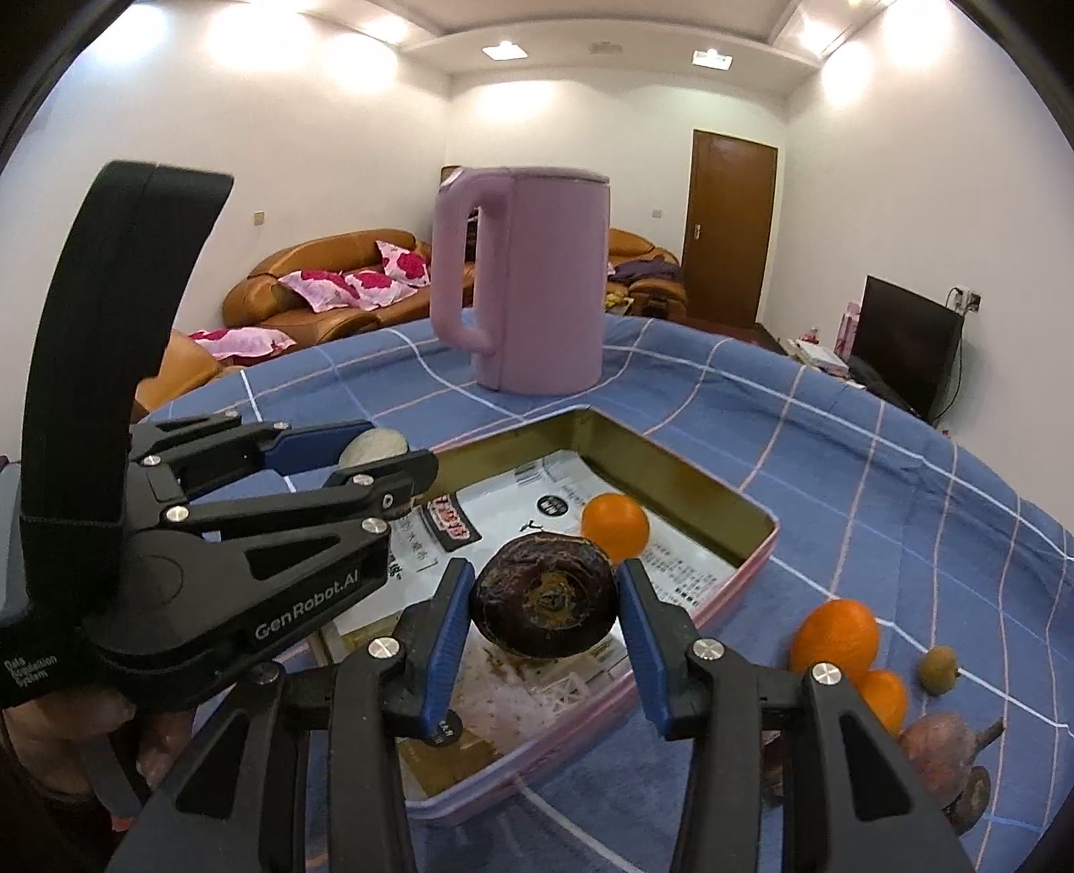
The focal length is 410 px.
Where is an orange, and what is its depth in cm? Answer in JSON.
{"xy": [615, 526], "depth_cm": 20.2}
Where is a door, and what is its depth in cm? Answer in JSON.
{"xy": [732, 225], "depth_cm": 331.6}
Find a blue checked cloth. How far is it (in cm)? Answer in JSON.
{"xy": [873, 470], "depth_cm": 26.3}
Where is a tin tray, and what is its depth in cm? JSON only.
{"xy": [678, 465], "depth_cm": 22.2}
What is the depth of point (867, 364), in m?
1.45
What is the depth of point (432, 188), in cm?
355.8
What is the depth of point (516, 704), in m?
0.15
